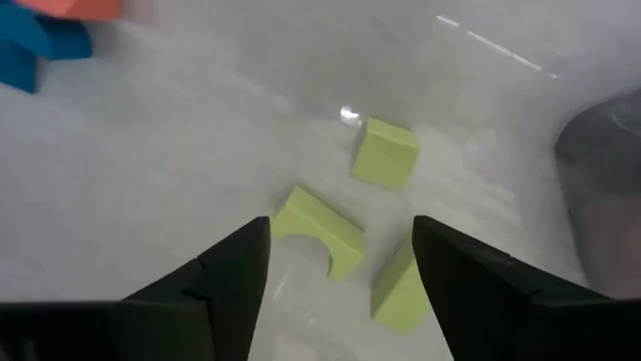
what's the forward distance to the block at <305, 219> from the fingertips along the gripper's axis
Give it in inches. Projected onto the approach axis, the distance from the fingertips to the block at <305, 219> comes to 3.3 inches.
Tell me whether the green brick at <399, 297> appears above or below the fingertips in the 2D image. In the 2D image, the green brick at <399, 297> is below the fingertips.
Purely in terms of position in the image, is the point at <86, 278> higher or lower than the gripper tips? In the image, the point at <86, 278> appears lower than the gripper tips.
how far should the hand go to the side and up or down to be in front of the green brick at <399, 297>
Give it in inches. You point straight at the green brick at <399, 297> after moving 1.7 inches to the right and 3.6 inches down.
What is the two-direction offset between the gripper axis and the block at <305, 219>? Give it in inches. Aligning the claw with the block at <305, 219> in the end effector's frame takes 0.7 inches to the left and 1.5 inches down.
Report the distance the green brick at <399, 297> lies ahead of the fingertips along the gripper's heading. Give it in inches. The forward offset of the green brick at <399, 297> from the gripper's fingertips along the gripper's axis is 3.1 inches.
